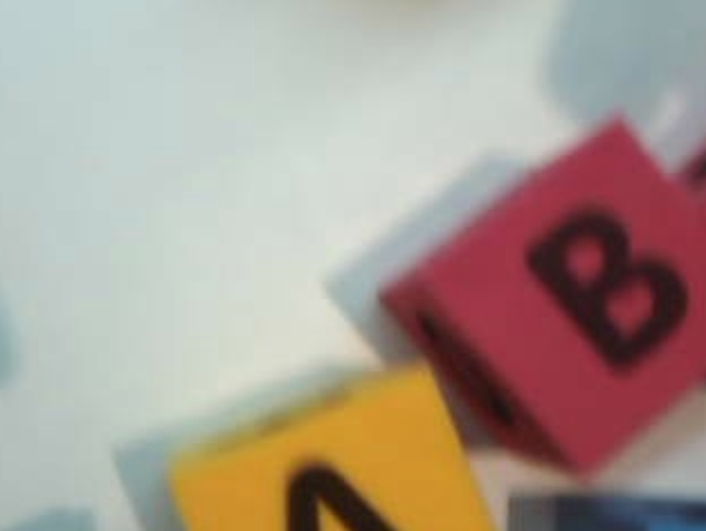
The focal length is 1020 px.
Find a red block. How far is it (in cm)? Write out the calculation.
Position in the image: (590, 295)
Endpoints: (500, 202), (663, 408)
Apparent size = √((663 - 500)² + (408 - 202)²) = 263 px
Real size ≈ 4.9 cm
Distance from the camera = focal length · real size / apparent size = 1020 · 4.9 / 263 = 19.0 cm
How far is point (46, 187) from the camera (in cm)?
22.2
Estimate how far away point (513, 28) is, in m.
0.24
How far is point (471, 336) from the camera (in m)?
0.18
